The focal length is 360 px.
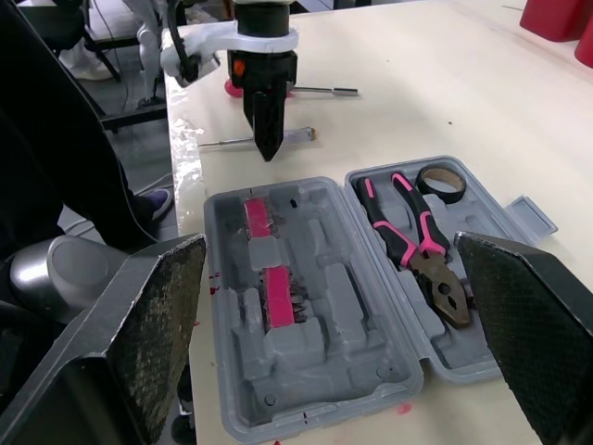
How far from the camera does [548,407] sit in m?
0.07

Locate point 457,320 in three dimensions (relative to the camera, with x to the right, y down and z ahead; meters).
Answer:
(0.107, 0.063, 0.241)

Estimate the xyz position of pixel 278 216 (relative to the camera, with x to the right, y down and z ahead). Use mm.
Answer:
(-17, -8, 321)

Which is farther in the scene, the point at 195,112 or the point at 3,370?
the point at 195,112

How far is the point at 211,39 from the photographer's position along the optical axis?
30.1 centimetres

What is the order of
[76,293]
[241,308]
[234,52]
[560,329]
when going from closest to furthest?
[560,329] < [241,308] < [234,52] < [76,293]

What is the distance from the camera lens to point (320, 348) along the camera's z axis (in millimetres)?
233

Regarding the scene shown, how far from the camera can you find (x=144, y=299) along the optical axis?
2.50 inches

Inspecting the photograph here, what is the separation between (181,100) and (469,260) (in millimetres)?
478

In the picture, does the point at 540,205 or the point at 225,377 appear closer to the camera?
the point at 225,377

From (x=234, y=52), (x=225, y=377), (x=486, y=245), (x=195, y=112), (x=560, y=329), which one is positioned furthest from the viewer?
(x=195, y=112)

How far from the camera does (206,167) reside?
1.269 ft

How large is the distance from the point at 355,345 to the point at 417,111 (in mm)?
316

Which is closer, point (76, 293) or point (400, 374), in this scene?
point (400, 374)

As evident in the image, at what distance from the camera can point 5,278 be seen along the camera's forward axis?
0.36 m

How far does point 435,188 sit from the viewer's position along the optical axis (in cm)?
32.3

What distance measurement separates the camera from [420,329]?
0.23 metres

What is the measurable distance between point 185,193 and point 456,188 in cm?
25.8

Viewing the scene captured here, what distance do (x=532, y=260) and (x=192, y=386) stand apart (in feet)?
0.73

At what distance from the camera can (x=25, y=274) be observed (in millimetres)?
362

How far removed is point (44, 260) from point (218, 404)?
0.27 m

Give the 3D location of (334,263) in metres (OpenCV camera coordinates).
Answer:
(0.029, 0.029, 0.277)

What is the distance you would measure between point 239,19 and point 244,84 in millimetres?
51
